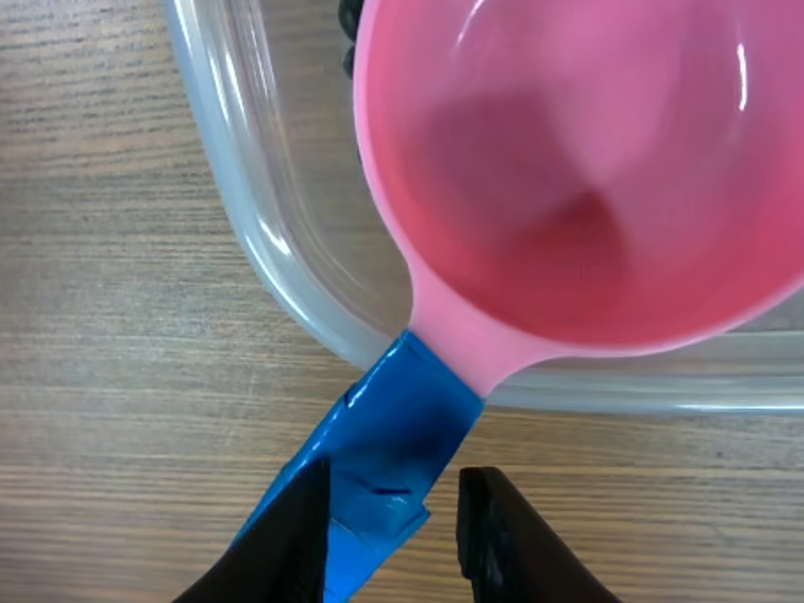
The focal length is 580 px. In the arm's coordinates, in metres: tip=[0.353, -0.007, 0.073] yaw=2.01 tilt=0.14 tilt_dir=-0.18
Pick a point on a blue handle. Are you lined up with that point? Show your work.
Blue handle: pixel (391, 434)
Where the gripper would land: (401, 493)
Error right in the picture: about -0.002 m
Error up in the picture: about 0.010 m
Picture right, in the arm's axes = (cos(yaw), sin(yaw)) = (cos(2.01), sin(2.01)) = (-0.425, 0.905)
Picture up, in the arm's axes = (-sin(yaw), cos(yaw)) = (-0.905, -0.425)
Move = error right * picture right + error up * picture up = -0.002 * (-0.425, 0.905) + 0.010 * (-0.905, -0.425) = (-0.008, -0.006) m
Goal = tip + move = (0.353, -0.007) + (-0.008, -0.006) = (0.345, -0.013) m
Distance to move = sqrt((-0.008)^2 + (-0.006)^2) = 0.010 m
Lined up (within 0.02 m)? 0.010 < 0.02, so yes
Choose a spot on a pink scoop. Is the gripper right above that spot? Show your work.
Pink scoop: pixel (638, 124)
Where the gripper would land: (401, 493)
Error right in the picture: about 0.044 m
Error up in the picture: about 0.046 m
Picture right, in the arm's axes = (cos(yaw), sin(yaw)) = (cos(2.01), sin(2.01)) = (-0.425, 0.905)
Picture up, in the arm's axes = (-sin(yaw), cos(yaw)) = (-0.905, -0.425)
Move = error right * picture right + error up * picture up = 0.044 * (-0.425, 0.905) + 0.046 * (-0.905, -0.425) = (-0.060, 0.020) m
Goal = tip + move = (0.353, -0.007) + (-0.060, 0.020) = (0.293, 0.013) m
Distance to move = sqrt((-0.060)^2 + 0.020^2) = 0.063 m
Lined up (within 0.02 m)? 0.063 >= 0.02, so no
